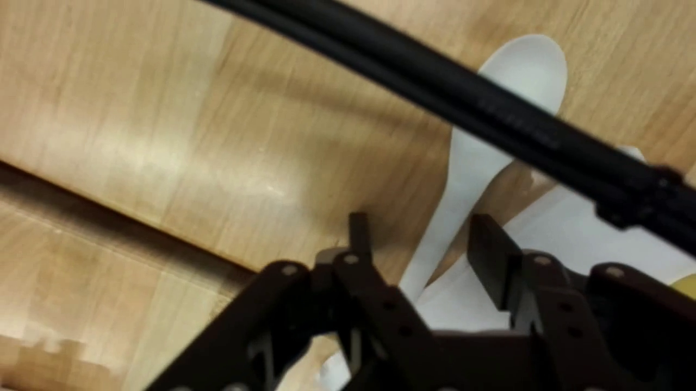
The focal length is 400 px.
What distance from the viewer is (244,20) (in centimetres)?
15.1

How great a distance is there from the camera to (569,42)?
148 millimetres

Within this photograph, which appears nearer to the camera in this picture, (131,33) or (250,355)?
(250,355)

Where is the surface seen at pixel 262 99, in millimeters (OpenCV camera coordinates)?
(-34, -39, 159)

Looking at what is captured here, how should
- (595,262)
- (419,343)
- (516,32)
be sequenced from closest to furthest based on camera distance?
1. (419,343)
2. (516,32)
3. (595,262)

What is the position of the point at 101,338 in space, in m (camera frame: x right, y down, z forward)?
(-0.119, 0.068, 0.192)

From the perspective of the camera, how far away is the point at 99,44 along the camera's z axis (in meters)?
0.16

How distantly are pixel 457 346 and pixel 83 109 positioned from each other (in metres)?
0.17

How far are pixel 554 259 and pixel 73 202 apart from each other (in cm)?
19.4

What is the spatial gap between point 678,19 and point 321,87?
13.2 centimetres

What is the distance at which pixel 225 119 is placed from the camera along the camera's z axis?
16.1 cm

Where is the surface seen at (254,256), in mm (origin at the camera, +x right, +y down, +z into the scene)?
(-42, 27, 177)

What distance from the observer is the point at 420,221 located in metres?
0.17

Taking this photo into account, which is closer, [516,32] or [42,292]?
[516,32]

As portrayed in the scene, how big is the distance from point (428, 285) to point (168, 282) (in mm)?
118

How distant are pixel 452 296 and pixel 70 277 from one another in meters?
0.17

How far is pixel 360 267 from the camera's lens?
12.0 centimetres

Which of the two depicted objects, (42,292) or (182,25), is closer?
(182,25)

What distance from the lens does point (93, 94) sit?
0.16m

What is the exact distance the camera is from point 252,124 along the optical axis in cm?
16.1

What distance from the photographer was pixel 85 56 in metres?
0.16

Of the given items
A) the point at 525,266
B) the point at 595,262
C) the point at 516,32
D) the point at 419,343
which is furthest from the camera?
the point at 595,262

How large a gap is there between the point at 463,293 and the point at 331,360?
7.0cm
